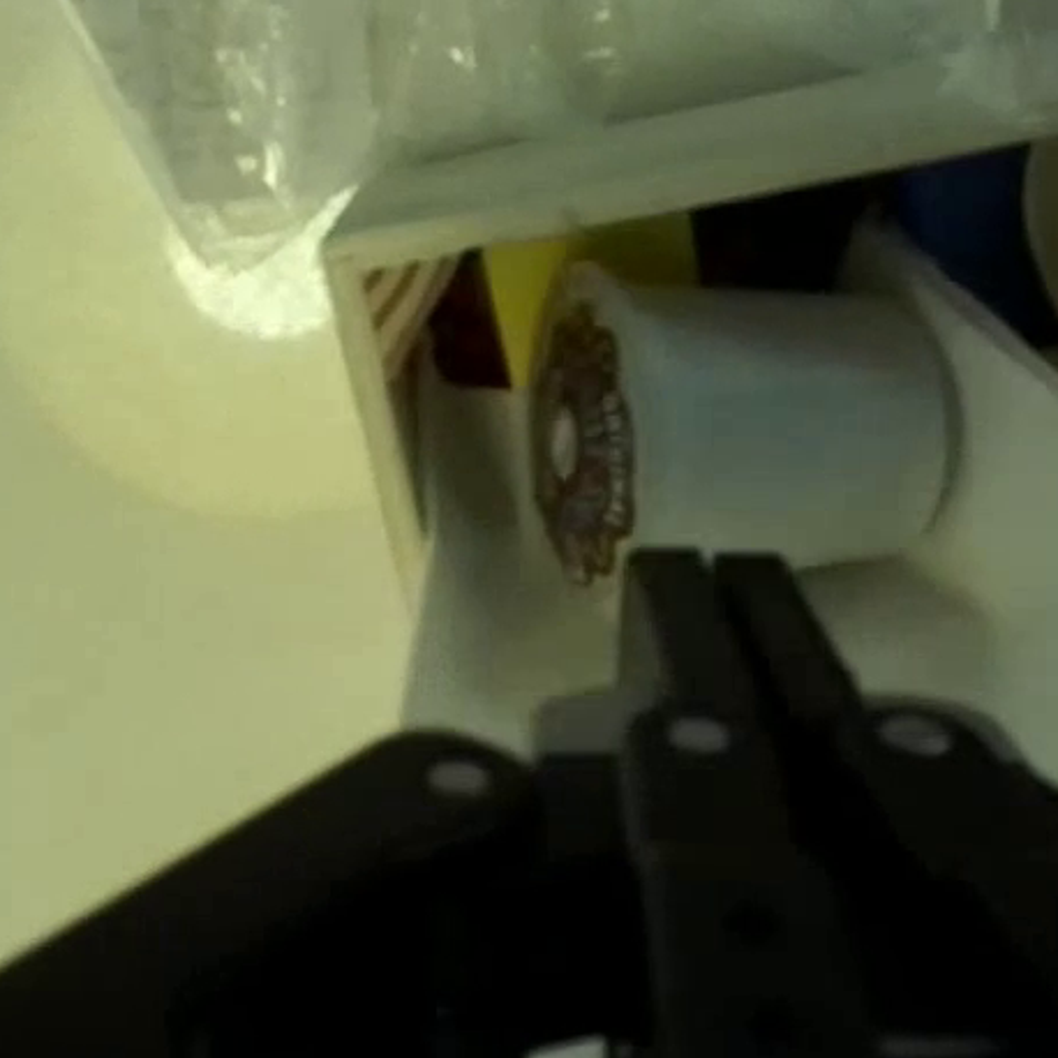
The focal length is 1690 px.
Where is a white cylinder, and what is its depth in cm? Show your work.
Position in the image: (735, 407)
Endpoints: (530, 425), (950, 425)
Size in pixels = 950 - 530 = 420 px
Real size: about 5.4 cm
Distance from the camera = focal length * real size / size in pixels = 1690 * 5.4 / 420 = 21.7 cm
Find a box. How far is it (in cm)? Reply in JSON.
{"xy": [643, 172], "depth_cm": 20.7}
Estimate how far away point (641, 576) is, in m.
0.16
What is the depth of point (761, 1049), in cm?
8.7
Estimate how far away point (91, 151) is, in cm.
27.1
